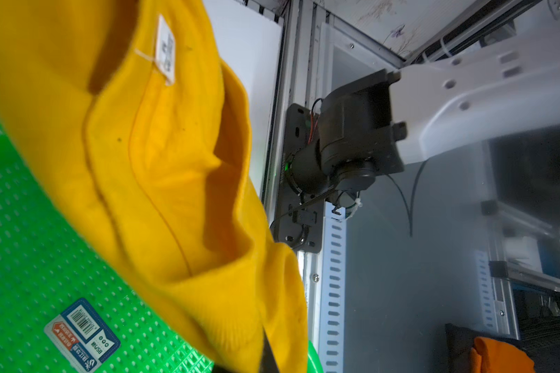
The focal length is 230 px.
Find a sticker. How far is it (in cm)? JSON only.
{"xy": [80, 333], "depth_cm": 20.3}
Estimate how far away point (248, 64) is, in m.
0.339
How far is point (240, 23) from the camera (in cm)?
34.7
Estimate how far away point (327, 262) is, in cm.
32.1
